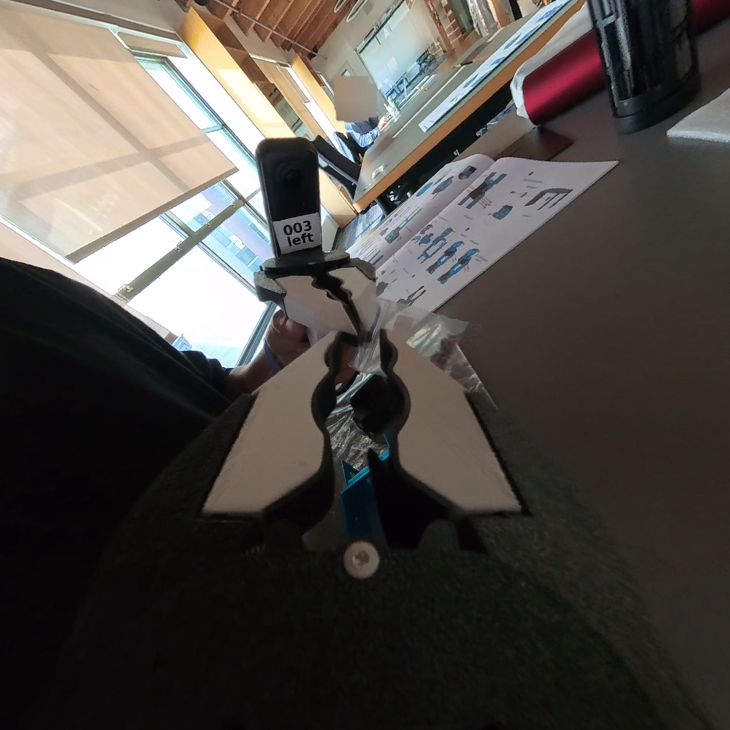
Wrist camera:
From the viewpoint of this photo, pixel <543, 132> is forty-one centimetres away.
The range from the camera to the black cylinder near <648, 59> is twenty-five centimetres.
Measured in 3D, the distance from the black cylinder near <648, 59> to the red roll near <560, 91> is sixteen centimetres.
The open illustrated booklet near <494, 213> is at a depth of thirty-six centimetres.
